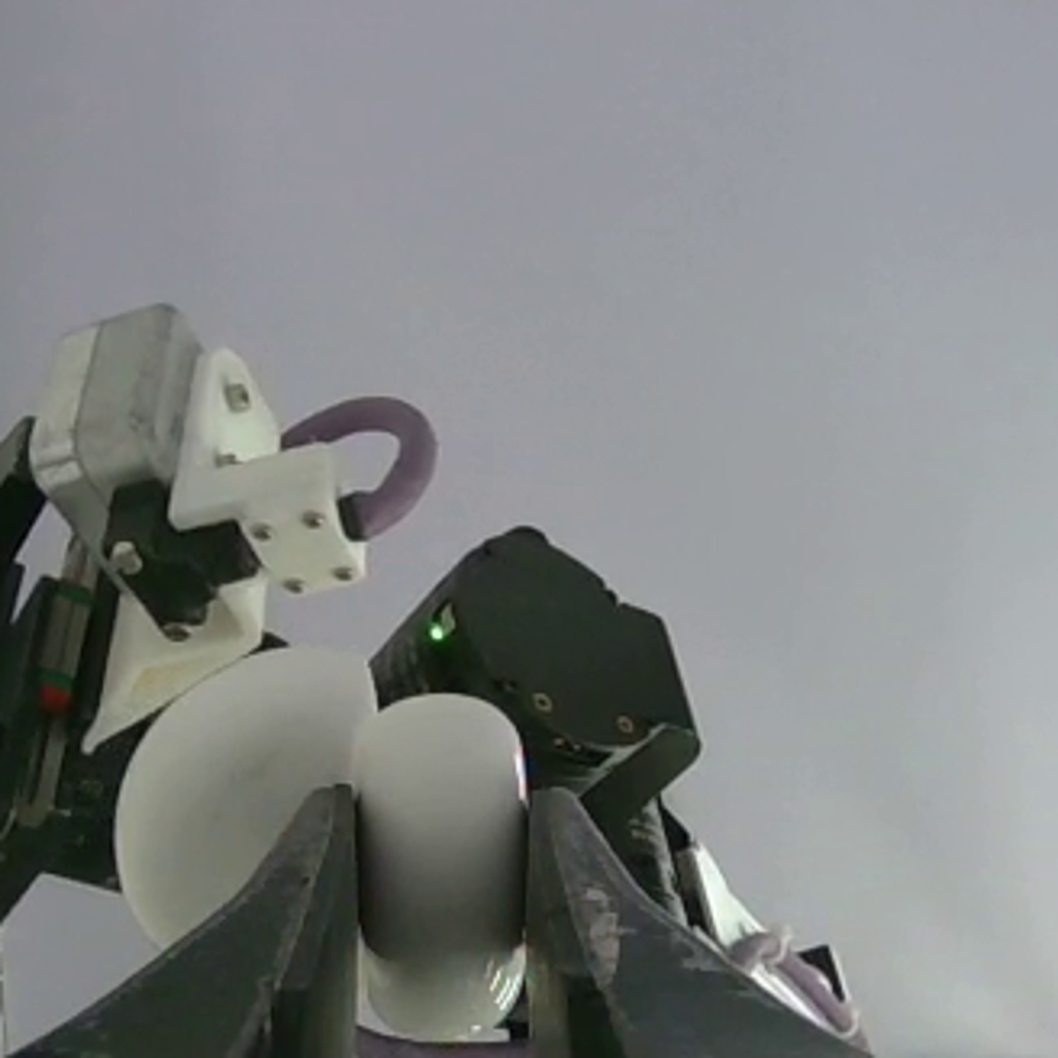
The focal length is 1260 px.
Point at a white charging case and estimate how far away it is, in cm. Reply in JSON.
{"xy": [449, 840], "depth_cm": 13.8}
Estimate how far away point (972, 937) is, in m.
1.008
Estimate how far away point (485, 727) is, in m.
0.145
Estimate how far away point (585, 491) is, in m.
0.845
